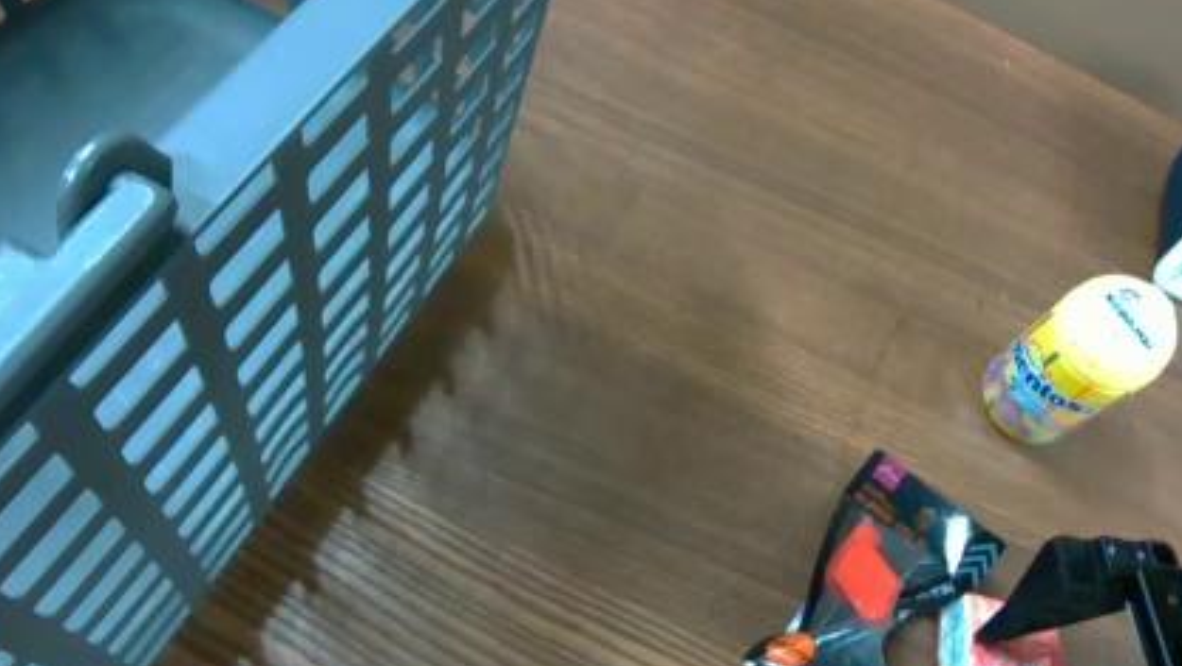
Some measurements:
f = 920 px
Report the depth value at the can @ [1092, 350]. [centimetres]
43.8 centimetres.
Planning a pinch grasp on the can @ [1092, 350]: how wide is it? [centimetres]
5.3 centimetres.
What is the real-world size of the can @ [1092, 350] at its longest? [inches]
4.1 inches.
